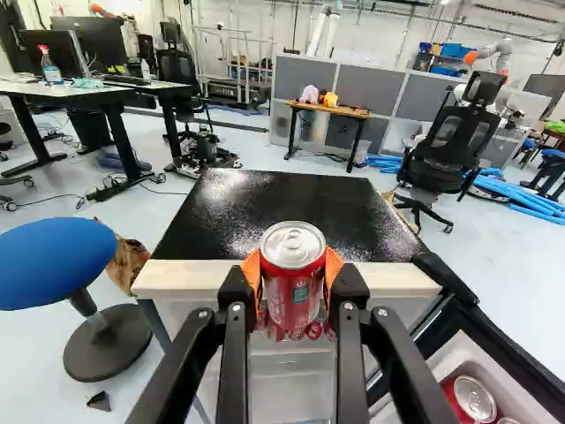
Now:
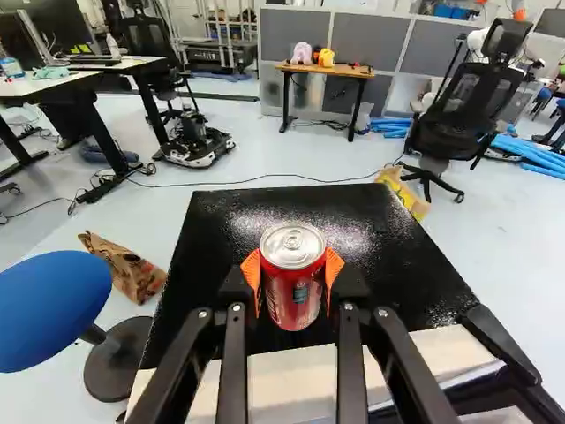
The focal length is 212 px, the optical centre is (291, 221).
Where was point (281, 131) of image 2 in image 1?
[285, 158]
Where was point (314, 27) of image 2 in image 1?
[322, 75]
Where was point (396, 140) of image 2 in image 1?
[391, 175]
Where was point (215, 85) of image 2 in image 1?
[230, 116]
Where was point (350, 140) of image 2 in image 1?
[349, 171]
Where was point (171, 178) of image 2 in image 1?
[179, 188]
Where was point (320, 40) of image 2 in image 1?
[326, 85]
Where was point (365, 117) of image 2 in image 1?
[363, 152]
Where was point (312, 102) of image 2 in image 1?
[315, 137]
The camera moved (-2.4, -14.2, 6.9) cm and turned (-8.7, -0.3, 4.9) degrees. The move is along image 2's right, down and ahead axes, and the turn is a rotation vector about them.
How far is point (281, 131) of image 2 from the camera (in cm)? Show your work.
Match in image 1: (285, 158)
Lens distortion: small
Without the rotation = (285, 158) rotated by (8.7, 0.3, -4.9) degrees = (279, 122)
Shift in y = 122 − 131 = -9 px, too small to triangulate
Depth by eye ≈ 267.6 cm
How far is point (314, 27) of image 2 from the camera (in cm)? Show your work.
Match in image 1: (322, 75)
Lens distortion: small
Without the rotation = (322, 75) rotated by (8.7, 0.3, -4.9) degrees = (312, 19)
Shift in y = 19 − 27 = -8 px, too small to triangulate
Depth by eye ≈ 229.0 cm
